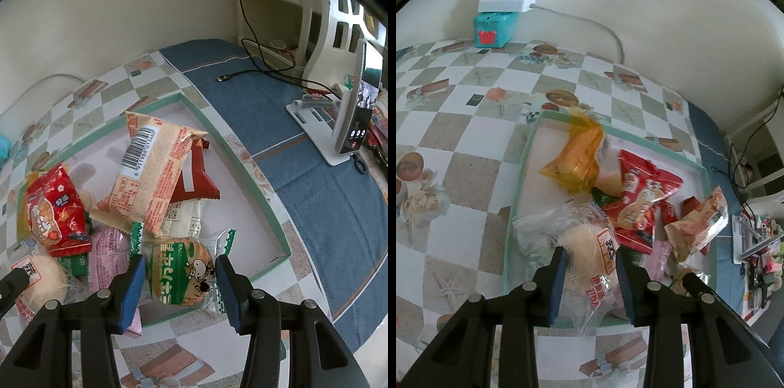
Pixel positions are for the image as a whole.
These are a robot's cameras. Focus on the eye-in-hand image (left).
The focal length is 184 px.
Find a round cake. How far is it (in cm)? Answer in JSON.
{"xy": [181, 271], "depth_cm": 11.7}
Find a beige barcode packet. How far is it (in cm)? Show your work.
Pixel: (151, 173)
Endpoints: (138, 222), (166, 121)
Span in pixels = √((166 − 138)² + (222 − 121)²) = 105 px
Real span ≈ 7.5 cm
Distance = focal length × real span ÷ span in pixels = 184 × 7.5 ÷ 105 = 13.1 cm
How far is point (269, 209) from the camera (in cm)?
14.7
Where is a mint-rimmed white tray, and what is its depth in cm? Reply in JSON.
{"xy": [246, 219], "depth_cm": 17.1}
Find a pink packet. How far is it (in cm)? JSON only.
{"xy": [106, 256], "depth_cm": 13.8}
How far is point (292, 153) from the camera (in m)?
0.19
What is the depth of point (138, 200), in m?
0.12
